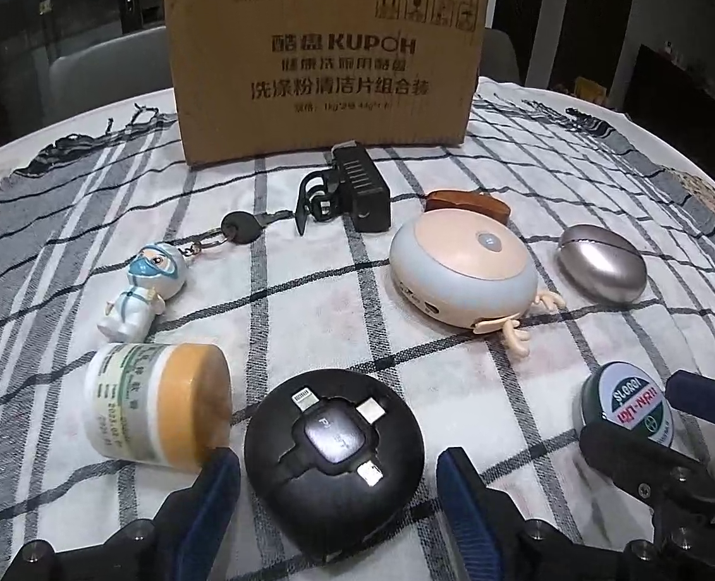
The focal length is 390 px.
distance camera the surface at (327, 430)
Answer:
0.103 meters
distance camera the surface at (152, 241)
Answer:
0.201 meters
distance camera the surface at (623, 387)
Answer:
0.129 meters
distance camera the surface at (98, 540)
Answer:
0.088 meters
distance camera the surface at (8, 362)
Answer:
0.134 meters
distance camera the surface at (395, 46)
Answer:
0.242 meters
